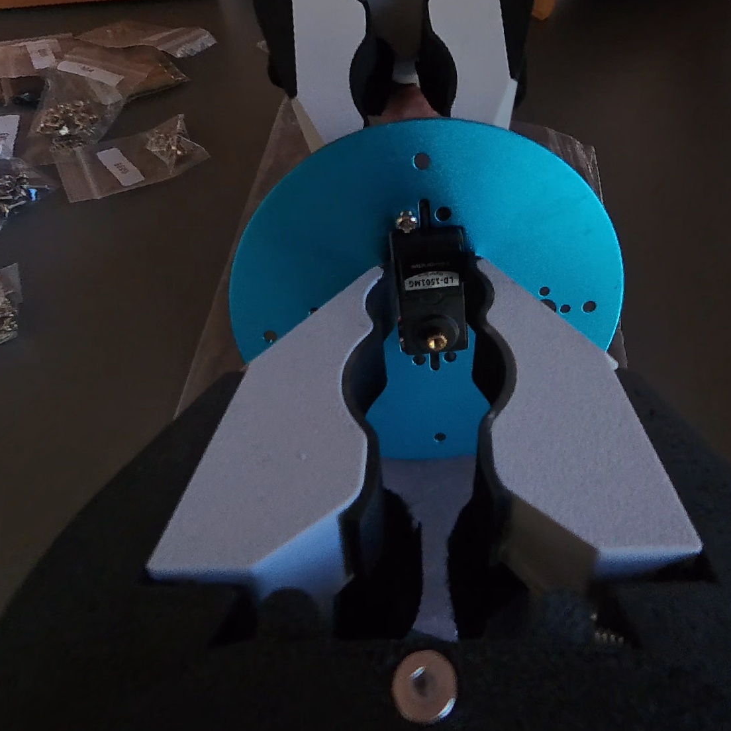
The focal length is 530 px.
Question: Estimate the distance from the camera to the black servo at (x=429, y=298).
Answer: 13.9 cm

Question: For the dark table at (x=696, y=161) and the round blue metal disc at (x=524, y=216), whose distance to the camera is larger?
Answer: the dark table

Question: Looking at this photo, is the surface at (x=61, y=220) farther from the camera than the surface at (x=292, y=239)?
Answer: yes

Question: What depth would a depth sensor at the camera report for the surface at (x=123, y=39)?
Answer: 30.1 cm

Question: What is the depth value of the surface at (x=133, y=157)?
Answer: 26.8 cm

